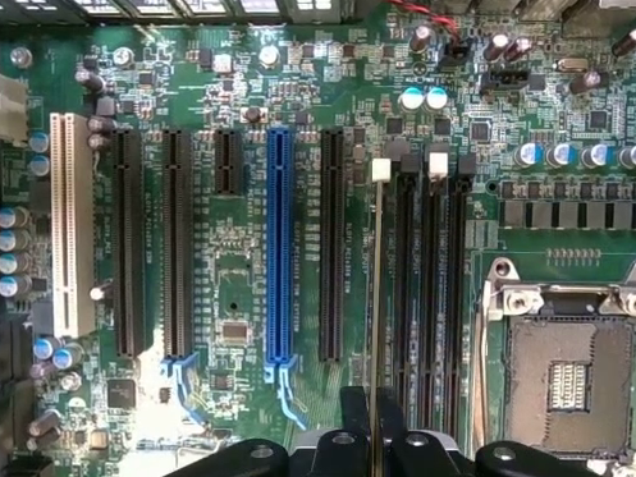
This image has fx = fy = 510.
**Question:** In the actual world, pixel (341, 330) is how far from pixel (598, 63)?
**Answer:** 145 mm

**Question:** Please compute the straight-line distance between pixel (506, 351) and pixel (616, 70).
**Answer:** 118 mm

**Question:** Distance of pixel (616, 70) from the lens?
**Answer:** 192 mm

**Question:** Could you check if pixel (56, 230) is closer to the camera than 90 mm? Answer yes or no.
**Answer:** No

